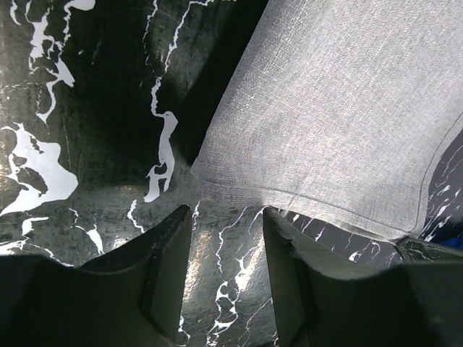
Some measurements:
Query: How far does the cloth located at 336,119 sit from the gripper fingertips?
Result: About 9 centimetres
